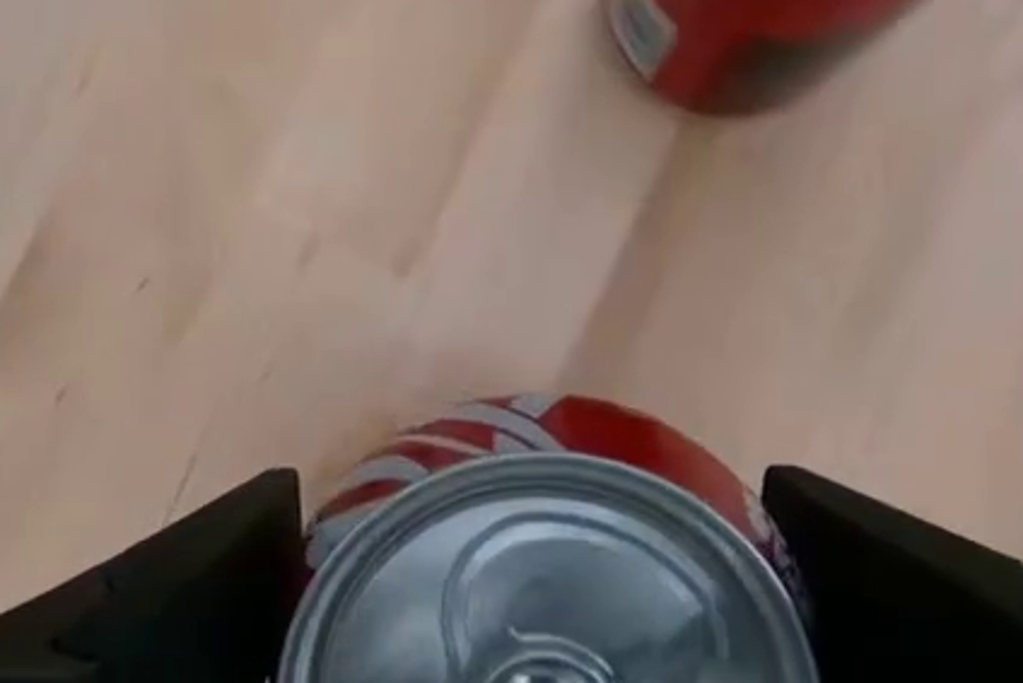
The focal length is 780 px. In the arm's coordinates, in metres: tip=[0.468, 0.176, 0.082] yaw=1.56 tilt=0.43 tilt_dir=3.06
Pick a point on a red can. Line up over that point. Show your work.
Red can: at (546, 623)
Where the gripper would land: (541, 495)
Error right in the image ≈ -0.003 m
Error up in the image ≈ -0.009 m
Image right, in the arm's axes = (cos(yaw), sin(yaw)) = (cos(1.56), sin(1.56)) = (0.011, 1.000)
Image up, in the arm's axes = (-sin(yaw), cos(yaw)) = (-1.000, 0.011)
Move = error right × image right + error up × image up = -0.003 × (0.011, 1.000) + (-0.009) × (-1.000, 0.011) = (0.009, -0.003) m
New position = tip + move = (0.468, 0.176) + (0.009, -0.003) = (0.477, 0.173) m
Length of the move = √(0.009² + (-0.003)²) = 0.009 m
Lined up to begin with (within 0.02 m)? 0.009 < 0.02, so yes
